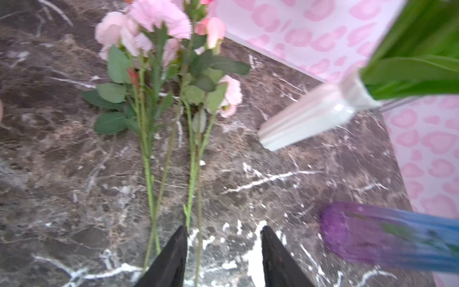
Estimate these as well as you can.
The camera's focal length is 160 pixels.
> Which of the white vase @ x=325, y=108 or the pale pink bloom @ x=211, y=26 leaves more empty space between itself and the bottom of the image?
The pale pink bloom
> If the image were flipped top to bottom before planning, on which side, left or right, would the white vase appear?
Right
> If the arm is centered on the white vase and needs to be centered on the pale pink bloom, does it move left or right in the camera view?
Left
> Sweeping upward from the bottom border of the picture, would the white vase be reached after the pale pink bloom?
No
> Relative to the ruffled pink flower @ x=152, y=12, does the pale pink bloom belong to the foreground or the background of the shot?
The background
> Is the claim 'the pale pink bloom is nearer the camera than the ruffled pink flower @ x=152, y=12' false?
Yes
